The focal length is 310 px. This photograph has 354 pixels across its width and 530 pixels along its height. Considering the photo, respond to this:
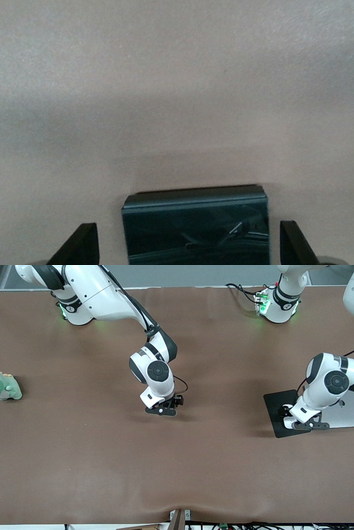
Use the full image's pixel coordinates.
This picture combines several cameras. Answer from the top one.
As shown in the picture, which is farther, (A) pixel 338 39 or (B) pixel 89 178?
(B) pixel 89 178

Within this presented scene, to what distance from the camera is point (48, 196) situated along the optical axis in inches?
6.94

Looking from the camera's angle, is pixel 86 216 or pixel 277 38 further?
pixel 86 216

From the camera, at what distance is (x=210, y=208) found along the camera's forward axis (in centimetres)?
15.0

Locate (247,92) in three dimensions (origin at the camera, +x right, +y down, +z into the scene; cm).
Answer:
(3.6, -2.1, 15.5)

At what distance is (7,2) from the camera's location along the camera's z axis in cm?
15.7

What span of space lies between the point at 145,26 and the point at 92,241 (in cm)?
10.6

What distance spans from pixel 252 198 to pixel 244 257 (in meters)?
0.030

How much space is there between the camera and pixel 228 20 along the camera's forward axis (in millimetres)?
149

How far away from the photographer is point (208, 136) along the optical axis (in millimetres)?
161

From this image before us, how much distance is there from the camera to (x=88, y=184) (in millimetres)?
172

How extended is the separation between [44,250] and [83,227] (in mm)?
51

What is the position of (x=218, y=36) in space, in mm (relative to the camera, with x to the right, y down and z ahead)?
(21, -48, 151)

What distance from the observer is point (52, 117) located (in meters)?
0.167

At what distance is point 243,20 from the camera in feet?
0.486
